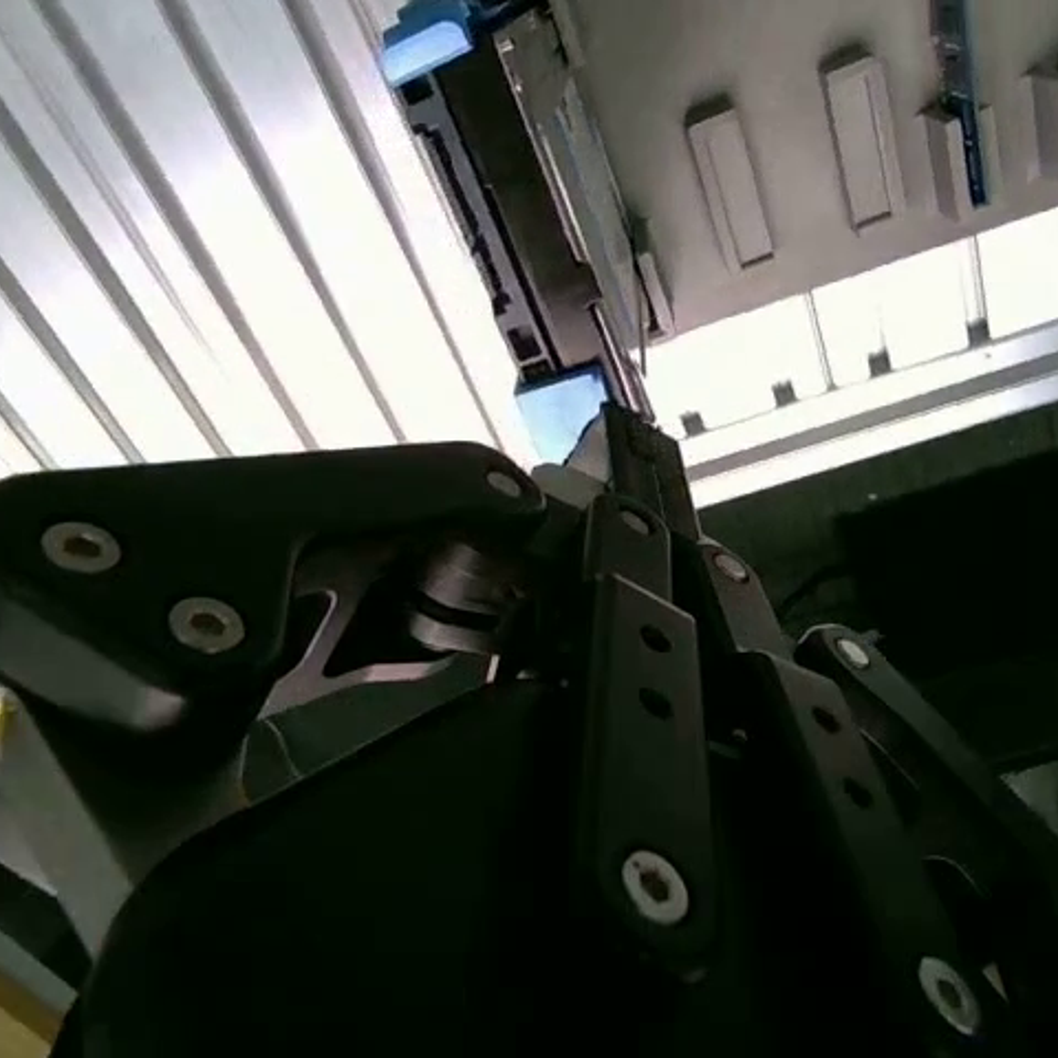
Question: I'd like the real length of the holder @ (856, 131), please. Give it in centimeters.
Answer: 5.4 centimeters.

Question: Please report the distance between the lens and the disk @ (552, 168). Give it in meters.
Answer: 0.176 meters.

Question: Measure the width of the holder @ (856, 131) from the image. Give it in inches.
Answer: 0.7 inches.

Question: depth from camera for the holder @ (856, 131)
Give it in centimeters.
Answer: 29.3 centimeters.

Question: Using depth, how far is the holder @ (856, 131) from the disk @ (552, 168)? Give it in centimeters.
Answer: 16.6 centimeters.

